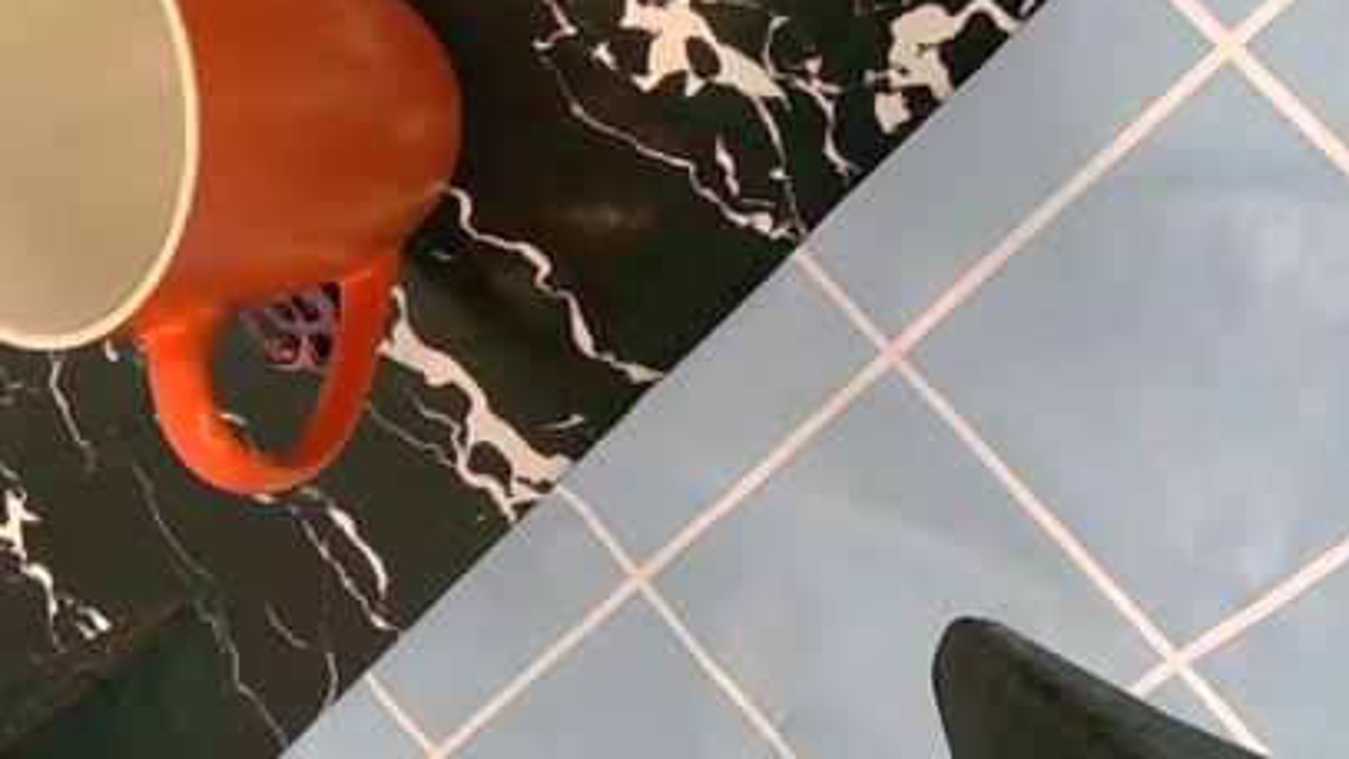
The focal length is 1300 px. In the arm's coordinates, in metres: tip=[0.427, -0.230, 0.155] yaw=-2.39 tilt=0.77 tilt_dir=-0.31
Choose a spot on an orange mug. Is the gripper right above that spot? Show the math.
Orange mug: at (144, 117)
Where the gripper would land: (856, 451)
Offset right in the image ≈ -0.156 m
Offset up in the image ≈ 0.068 m
Image right, in the arm's axes = (cos(yaw), sin(yaw)) = (cos(-2.39), sin(-2.39)) = (-0.731, -0.683)
Image up, in the arm's axes = (-sin(yaw), cos(yaw)) = (0.683, -0.731)
Move = offset right * image right + offset up * image up = -0.156 * (-0.731, -0.683) + 0.068 * (0.683, -0.731) = (0.160, 0.057) m
Target = tip + move = (0.427, -0.230) + (0.160, 0.057) = (0.587, -0.173) m
Length of the move = sqrt(0.160^2 + 0.057^2) = 0.170 m
Lined up (within 0.02 m)? 0.170 >= 0.02, so no
